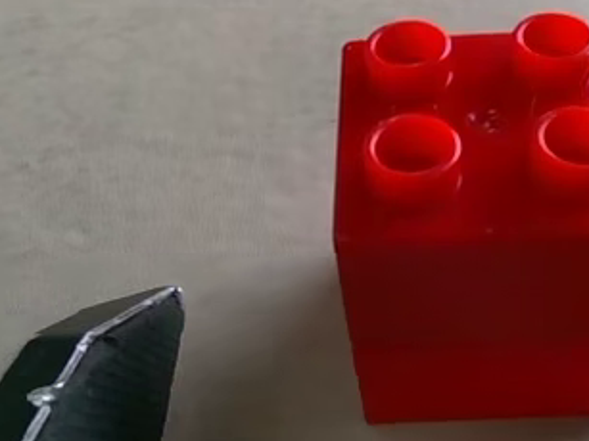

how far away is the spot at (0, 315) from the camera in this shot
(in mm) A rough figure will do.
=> 120 mm
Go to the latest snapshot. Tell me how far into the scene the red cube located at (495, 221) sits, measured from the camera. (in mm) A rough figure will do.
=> 74 mm
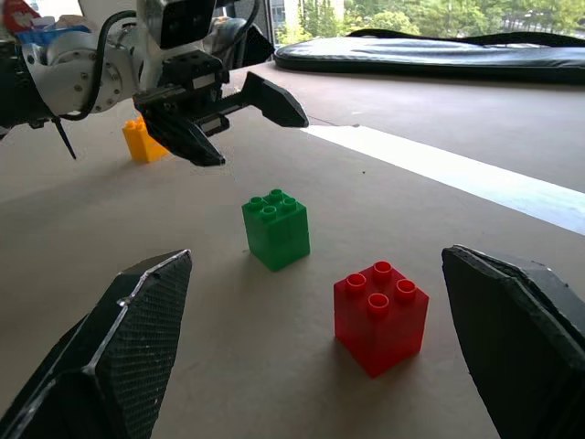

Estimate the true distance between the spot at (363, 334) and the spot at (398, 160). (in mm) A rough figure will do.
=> 233 mm
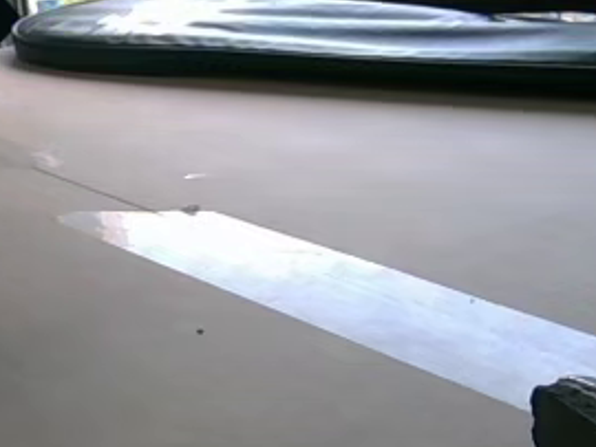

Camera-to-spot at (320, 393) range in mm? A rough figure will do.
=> 287 mm
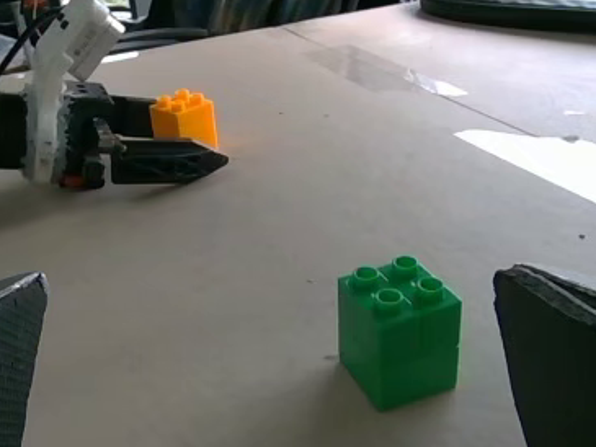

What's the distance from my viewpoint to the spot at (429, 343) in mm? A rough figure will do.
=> 226 mm
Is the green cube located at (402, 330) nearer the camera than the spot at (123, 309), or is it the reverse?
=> the green cube located at (402, 330)
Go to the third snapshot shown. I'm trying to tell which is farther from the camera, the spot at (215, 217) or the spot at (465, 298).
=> the spot at (215, 217)
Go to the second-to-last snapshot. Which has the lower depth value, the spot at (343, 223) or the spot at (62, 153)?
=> the spot at (343, 223)
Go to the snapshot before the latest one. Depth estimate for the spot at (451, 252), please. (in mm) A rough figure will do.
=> 383 mm
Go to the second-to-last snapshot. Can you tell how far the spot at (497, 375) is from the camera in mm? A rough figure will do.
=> 296 mm
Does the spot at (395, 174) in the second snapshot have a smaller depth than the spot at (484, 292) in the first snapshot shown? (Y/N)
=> N
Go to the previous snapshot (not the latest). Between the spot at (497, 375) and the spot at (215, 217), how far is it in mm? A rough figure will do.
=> 179 mm
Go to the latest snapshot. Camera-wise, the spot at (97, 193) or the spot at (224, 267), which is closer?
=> the spot at (224, 267)
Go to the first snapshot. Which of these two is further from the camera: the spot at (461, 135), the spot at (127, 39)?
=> the spot at (127, 39)
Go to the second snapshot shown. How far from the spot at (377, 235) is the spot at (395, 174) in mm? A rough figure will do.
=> 97 mm
